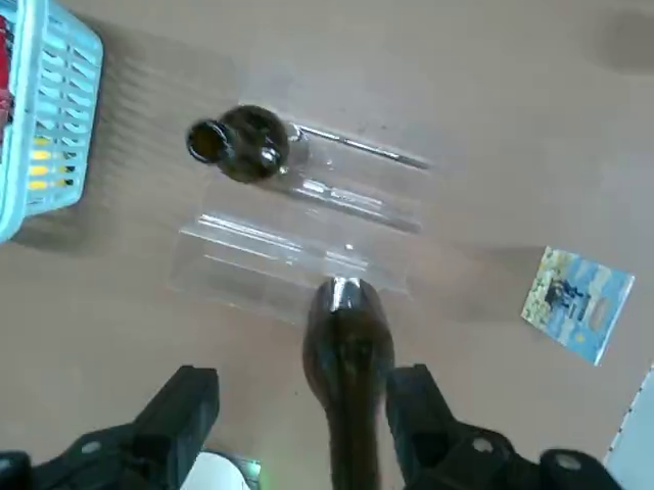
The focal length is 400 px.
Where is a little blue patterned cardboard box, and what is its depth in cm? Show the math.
Pixel: (577, 295)
Edge pixels: (557, 340), (592, 260)
Span in pixels = sqrt((592 - 557)^2 + (340 - 260)^2) = 87 px
Real span: about 11.9 cm
Distance from the camera = focal length * real span / span in pixels = 400 * 11.9 / 87 = 54.7 cm
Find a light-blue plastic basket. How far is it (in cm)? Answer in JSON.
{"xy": [55, 74], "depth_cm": 47.0}
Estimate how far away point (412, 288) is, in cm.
62.8
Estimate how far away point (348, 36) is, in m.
0.556
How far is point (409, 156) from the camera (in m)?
0.588
